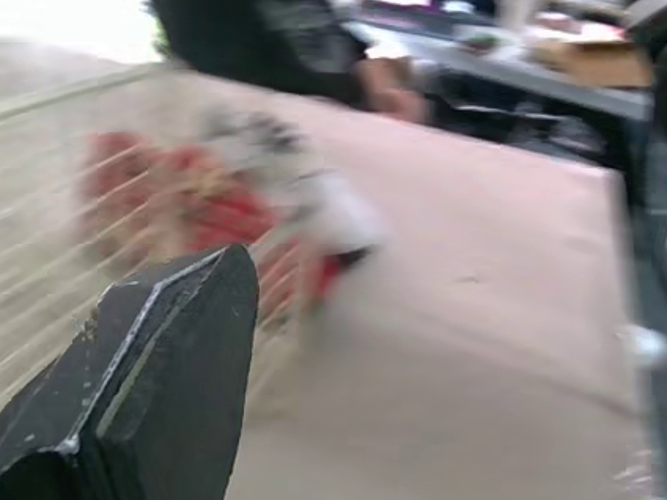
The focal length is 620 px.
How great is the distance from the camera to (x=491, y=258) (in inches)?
17.21

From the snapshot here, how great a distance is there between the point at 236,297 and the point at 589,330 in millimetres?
327

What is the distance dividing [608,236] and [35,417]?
491mm

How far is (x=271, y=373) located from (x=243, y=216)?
0.080 metres

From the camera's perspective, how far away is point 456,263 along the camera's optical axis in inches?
16.81

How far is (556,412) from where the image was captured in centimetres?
30.3

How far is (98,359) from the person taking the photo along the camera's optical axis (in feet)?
0.215

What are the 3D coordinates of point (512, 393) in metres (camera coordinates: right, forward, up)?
(0.091, 0.313, -0.073)

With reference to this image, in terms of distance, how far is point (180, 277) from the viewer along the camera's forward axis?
7.9 centimetres

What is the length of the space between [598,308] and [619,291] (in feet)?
0.104

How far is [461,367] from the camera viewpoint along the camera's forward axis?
330 mm

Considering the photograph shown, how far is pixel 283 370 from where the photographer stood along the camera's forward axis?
0.315m

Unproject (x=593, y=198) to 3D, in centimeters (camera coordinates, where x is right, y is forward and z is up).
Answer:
(24.4, 55.8, 4.8)

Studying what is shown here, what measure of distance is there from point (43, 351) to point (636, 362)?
311 millimetres

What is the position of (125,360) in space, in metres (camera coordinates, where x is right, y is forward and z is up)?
(-0.021, 0.065, -0.011)

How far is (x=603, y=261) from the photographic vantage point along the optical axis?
0.444 metres

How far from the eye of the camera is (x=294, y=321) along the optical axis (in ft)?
1.149
